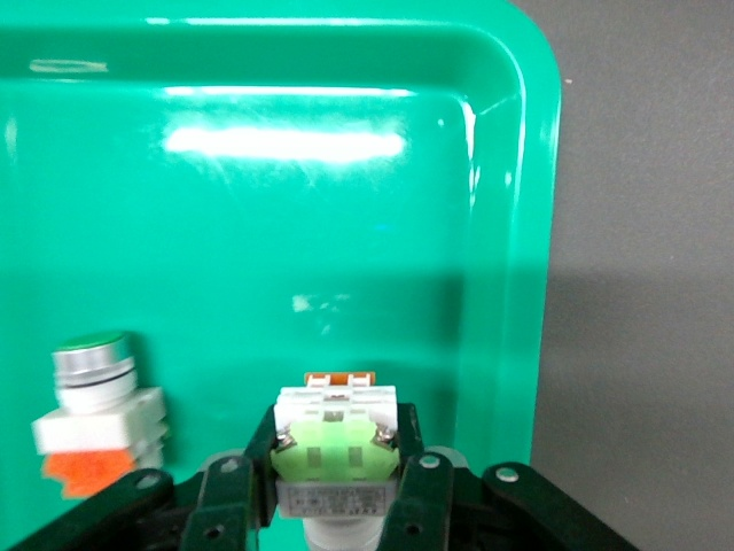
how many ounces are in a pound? there are 16 ounces in a pound.
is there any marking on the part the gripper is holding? yes, there's a pale grey label with small dark print on it.
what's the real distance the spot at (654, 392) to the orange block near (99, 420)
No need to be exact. around 23 centimetres
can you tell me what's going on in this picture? a black gripper is holding a white and light green switch part over a shiny green tray, with another switch lying to the left and a grey surface beside the tray.
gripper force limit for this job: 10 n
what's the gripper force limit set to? 10 n
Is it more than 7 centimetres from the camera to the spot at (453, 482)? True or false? true
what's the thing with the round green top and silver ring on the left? it looks like a push button switch with a white base.
